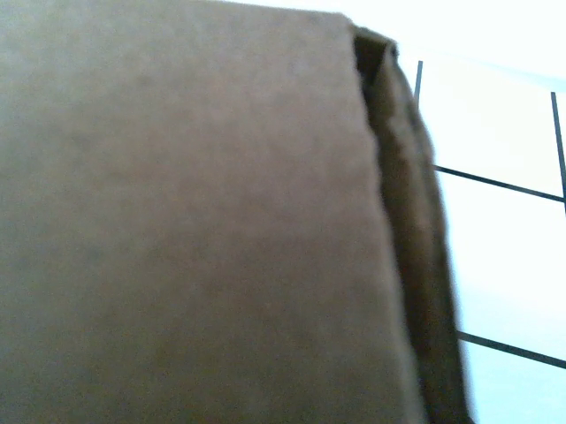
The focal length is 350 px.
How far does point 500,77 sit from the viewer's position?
0.859ft

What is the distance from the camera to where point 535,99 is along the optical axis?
0.253 metres

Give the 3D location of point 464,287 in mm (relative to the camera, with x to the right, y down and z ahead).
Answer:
(97, 38, 186)

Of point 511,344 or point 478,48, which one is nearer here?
point 511,344

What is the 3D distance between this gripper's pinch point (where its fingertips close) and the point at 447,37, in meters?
0.279

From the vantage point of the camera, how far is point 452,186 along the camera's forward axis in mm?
214

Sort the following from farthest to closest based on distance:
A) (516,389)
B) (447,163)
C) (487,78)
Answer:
(487,78), (447,163), (516,389)

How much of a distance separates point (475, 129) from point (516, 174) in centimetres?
4.0

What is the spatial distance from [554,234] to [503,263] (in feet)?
0.134

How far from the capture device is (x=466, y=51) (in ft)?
0.889

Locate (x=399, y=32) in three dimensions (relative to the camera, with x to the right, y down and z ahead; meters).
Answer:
(0.093, -0.146, 0.276)

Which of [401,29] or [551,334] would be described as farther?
[401,29]

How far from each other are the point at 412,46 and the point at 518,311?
0.205 m

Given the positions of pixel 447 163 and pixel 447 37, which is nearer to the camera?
pixel 447 163

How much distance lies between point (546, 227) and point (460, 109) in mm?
96

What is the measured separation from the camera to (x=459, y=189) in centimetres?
21.4

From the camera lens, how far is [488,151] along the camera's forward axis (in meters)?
0.228

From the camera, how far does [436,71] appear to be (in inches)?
10.23

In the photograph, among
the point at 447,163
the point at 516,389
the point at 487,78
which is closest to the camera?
the point at 516,389

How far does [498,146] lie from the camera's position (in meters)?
0.231

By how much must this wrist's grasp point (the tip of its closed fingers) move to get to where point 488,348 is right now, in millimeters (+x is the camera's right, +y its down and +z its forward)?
(100, 32, 79)

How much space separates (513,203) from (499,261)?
0.042 metres

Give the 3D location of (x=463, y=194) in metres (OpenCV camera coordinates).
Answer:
(0.111, -0.013, 0.212)

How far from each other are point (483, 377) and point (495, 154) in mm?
141

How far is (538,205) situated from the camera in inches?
8.34

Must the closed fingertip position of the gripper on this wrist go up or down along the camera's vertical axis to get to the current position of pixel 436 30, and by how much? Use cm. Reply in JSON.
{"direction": "up", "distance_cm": 17.9}
